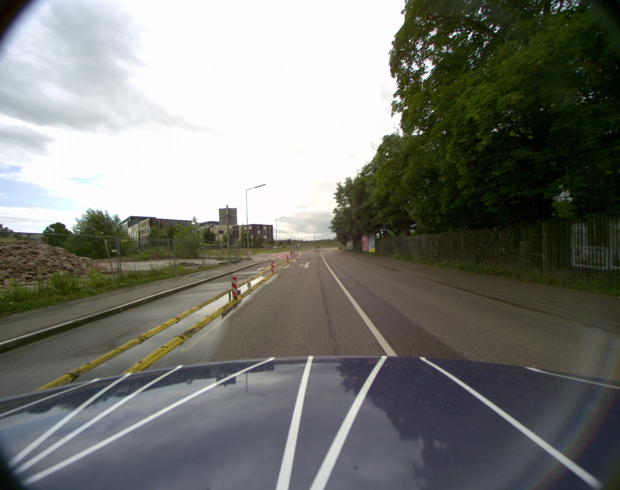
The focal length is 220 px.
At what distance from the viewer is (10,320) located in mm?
5195

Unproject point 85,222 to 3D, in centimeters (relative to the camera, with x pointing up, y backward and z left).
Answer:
(397, -3533, 3671)

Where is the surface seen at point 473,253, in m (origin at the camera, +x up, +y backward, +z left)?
(-0.29, -10.35, -7.74)

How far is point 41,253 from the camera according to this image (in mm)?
11993

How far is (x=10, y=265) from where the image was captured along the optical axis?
403 inches

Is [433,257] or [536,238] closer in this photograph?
[536,238]

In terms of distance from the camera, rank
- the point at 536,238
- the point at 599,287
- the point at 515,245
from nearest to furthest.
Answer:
the point at 599,287, the point at 536,238, the point at 515,245

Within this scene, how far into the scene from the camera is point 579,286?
578 centimetres

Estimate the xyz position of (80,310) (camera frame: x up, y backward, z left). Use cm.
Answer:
(-177, -610, 645)

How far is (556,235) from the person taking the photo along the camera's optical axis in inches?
269

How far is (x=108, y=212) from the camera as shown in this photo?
3781 cm

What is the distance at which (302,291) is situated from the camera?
790 centimetres

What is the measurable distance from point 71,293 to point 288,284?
23.5 ft

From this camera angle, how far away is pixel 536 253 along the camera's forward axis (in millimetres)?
7449

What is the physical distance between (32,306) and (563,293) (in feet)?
47.7

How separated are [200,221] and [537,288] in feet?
116

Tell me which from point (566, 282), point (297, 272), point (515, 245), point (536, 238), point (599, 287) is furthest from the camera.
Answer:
point (297, 272)

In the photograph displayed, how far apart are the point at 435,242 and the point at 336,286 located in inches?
341

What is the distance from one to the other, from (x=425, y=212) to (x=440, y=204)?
2182 millimetres

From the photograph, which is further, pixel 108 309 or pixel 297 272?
pixel 297 272

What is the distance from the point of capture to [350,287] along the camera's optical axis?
28.2 feet

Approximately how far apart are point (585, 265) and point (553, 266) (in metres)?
0.81

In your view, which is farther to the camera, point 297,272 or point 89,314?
point 297,272
